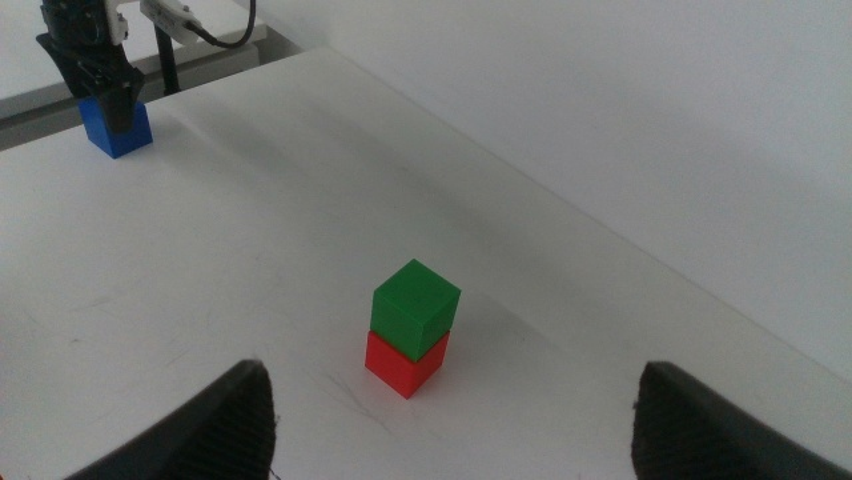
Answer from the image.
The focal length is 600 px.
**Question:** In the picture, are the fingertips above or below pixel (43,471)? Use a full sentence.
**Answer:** In the picture, the fingertips are above pixel (43,471).

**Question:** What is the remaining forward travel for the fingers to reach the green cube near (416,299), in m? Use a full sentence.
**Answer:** The remaining forward travel before the fingers are even with the green cube near (416,299) is 0.32 meters.

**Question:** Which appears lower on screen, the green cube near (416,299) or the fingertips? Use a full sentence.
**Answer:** The fingertips are lower in the picture.

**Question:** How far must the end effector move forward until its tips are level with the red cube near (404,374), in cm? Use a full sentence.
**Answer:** The fingertips would draw even with the red cube near (404,374) after a forward move of 34 centimeters.

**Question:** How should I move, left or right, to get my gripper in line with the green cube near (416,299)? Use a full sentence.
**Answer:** To grasp the green cube near (416,299), the jaws have to slide left.

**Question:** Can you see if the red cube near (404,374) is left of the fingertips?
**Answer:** yes

